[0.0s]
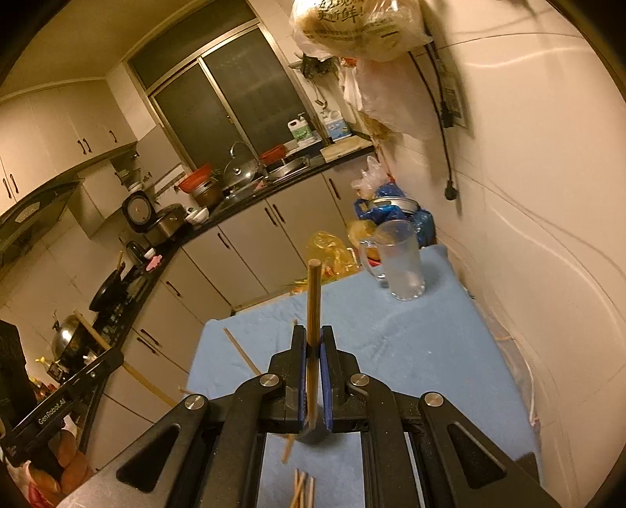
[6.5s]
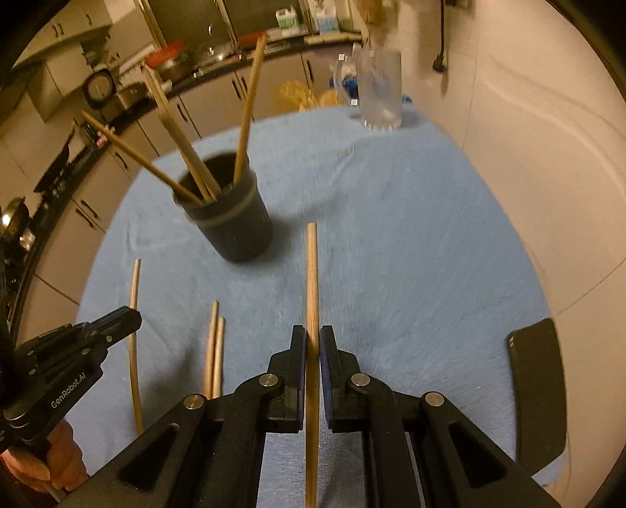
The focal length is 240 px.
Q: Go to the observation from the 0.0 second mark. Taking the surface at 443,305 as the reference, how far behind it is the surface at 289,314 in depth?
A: 17.2 cm
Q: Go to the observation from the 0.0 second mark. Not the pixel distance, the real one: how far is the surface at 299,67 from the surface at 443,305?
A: 160.8 cm
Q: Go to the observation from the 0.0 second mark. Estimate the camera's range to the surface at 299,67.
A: 114.4 cm
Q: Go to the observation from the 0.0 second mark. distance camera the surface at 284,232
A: 150.4 cm
